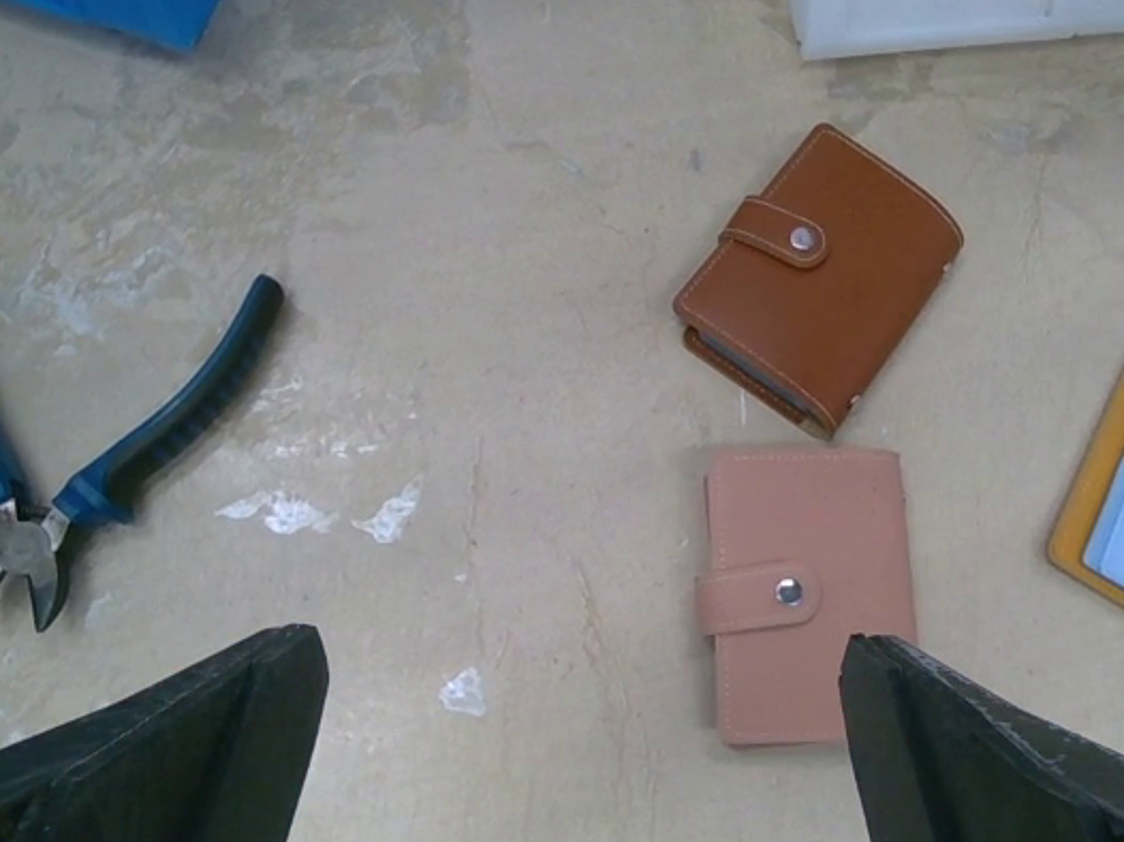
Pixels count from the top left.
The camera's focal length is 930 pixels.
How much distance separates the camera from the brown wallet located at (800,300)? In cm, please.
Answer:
Approximately 35.6cm.
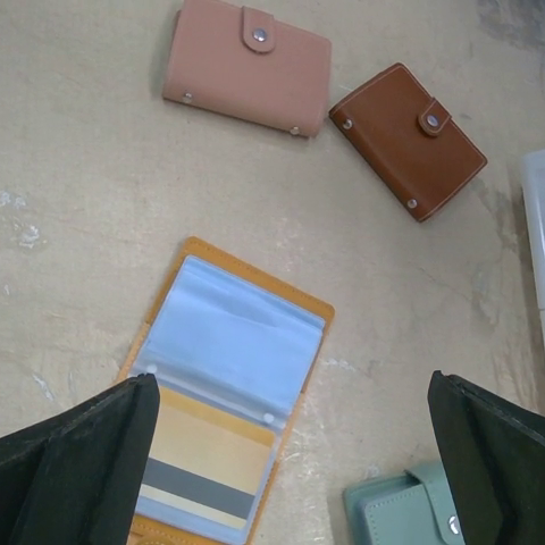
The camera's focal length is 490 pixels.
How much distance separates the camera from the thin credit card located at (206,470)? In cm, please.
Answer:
Approximately 26.5cm.
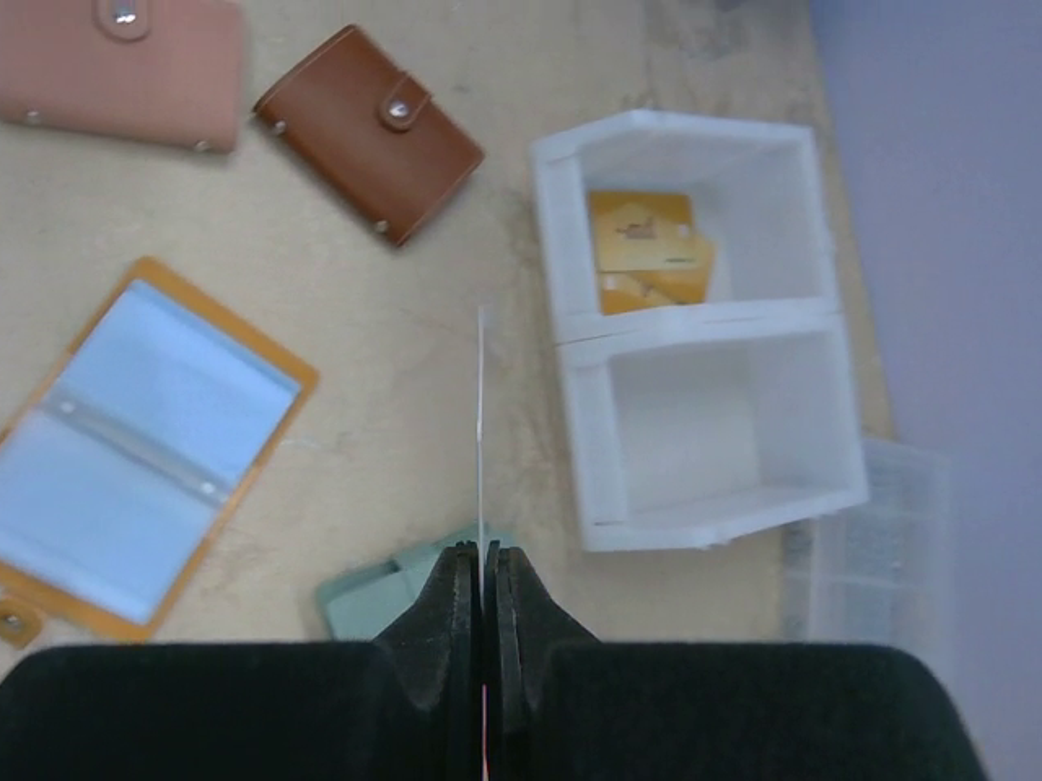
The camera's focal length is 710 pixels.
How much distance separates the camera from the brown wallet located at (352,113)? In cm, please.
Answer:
Approximately 38.1cm.
